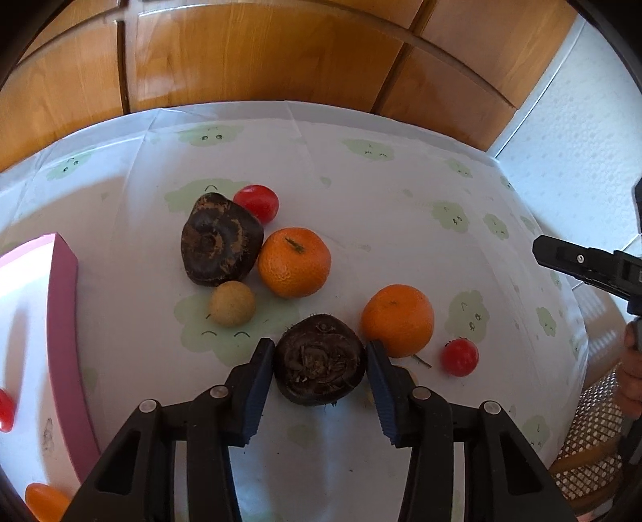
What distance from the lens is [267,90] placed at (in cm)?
26.6

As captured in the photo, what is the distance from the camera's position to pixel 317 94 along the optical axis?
0.966 ft

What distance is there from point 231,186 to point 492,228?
1.051ft

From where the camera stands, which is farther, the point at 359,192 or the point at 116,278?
the point at 359,192

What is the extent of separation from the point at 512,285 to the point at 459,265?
10.0cm

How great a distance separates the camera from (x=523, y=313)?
21.1 centimetres

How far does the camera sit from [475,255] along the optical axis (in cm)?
22.4

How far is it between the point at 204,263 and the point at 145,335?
2.09 inches

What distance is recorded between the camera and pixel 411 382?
0.276 feet

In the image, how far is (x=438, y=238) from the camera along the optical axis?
215 mm

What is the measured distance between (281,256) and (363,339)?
2.69 inches

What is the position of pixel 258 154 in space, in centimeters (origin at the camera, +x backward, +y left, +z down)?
(-19.9, 5.5, -11.3)

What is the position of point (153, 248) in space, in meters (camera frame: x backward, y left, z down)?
(-0.132, 0.107, -0.020)

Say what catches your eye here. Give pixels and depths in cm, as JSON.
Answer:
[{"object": "small red tomato", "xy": [460, 356], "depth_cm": 13.5}, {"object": "orange", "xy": [398, 320], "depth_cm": 12.0}, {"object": "dark brown bulb", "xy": [320, 360], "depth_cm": 10.5}, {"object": "small tan fruit", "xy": [232, 303], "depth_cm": 11.6}, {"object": "tablecloth", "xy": [361, 193], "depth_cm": 21.1}, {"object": "bigger dark bulb", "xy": [220, 240], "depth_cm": 11.9}]

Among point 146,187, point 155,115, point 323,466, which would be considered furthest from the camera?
point 155,115

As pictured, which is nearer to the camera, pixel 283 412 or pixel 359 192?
pixel 283 412

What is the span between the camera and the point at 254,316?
0.134 meters

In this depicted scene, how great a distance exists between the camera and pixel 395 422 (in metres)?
0.066
